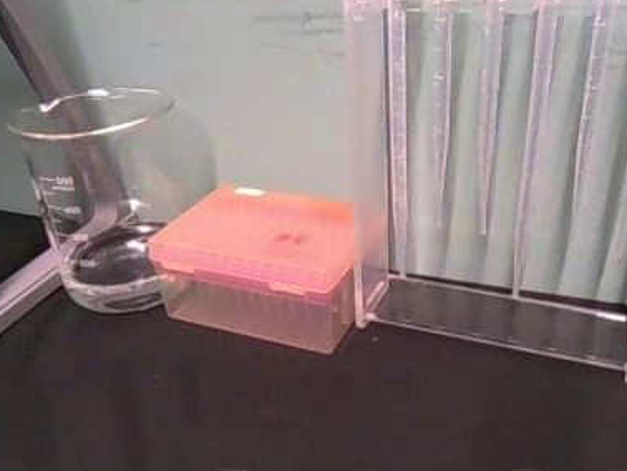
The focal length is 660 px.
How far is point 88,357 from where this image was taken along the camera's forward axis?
14.62 inches

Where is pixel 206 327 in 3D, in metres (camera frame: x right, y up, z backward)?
(-0.063, -0.055, -0.389)

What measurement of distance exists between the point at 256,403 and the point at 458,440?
102 millimetres

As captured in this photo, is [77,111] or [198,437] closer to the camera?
[198,437]

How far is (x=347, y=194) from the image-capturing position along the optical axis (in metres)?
0.421

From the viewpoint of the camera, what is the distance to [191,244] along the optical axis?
374mm

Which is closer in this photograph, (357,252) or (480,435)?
(480,435)

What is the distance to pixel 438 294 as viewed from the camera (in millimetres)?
400

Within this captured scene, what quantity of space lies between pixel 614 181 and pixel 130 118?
293 mm

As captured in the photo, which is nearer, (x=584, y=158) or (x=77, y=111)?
(x=584, y=158)

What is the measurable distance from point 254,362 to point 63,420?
100 millimetres

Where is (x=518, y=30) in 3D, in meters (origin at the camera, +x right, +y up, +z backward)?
(0.102, 0.102, -0.328)

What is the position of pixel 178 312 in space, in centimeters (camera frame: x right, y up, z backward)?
(-8.1, -4.7, -39.5)

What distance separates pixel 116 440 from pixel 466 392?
17.3 cm

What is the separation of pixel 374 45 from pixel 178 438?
22.7 centimetres

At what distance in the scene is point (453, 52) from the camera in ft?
1.137

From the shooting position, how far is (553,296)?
1.273 ft

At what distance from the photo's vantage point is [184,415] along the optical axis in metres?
0.324

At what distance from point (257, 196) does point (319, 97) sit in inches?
2.90

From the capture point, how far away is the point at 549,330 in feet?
1.180

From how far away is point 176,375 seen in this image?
1.154 ft
